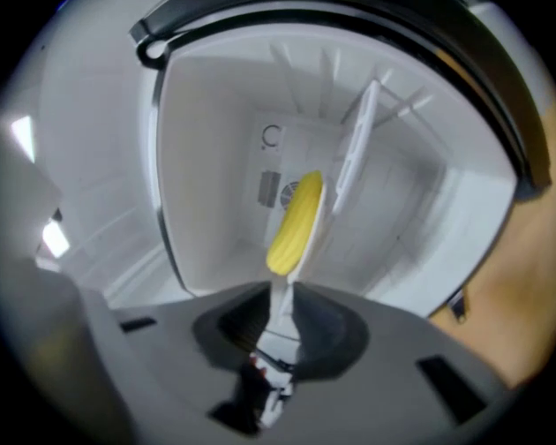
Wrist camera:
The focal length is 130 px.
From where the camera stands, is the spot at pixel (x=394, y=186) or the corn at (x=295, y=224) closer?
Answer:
corn at (x=295, y=224)
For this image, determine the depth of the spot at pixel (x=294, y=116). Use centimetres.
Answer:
22.9
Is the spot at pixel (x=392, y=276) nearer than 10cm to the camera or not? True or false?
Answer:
false
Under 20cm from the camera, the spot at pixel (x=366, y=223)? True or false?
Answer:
false
